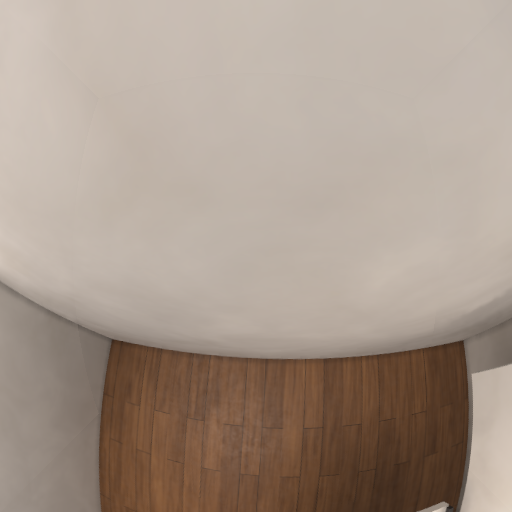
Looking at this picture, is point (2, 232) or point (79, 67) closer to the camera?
point (79, 67)

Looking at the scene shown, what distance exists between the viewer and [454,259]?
28.3cm

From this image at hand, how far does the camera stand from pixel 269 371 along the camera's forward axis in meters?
1.411

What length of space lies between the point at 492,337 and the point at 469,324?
675 millimetres

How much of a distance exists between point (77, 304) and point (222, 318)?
608 millimetres

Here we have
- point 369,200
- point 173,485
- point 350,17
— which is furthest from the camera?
point 173,485

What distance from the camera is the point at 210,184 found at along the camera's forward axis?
8.03 inches

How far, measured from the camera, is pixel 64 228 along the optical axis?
0.271m

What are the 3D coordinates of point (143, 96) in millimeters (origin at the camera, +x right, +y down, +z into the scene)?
(-81, -114, 126)

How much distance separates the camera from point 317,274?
34.7 centimetres

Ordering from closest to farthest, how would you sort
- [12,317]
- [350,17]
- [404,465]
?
1. [350,17]
2. [12,317]
3. [404,465]

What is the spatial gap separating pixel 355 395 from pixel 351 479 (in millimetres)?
629

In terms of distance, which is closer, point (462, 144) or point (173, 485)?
point (462, 144)

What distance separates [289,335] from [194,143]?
70.1 centimetres

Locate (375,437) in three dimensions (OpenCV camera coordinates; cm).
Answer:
(78.7, 119.5, 106.2)

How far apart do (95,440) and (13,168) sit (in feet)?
6.794

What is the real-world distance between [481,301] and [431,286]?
363 millimetres

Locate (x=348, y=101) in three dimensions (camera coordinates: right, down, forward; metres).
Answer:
(0.063, -0.105, 0.126)

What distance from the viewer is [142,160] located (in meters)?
0.178

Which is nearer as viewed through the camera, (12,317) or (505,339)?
(12,317)

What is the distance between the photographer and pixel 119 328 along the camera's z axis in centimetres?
101.1

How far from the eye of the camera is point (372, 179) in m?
0.183

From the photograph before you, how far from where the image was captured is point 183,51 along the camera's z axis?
10.1 cm
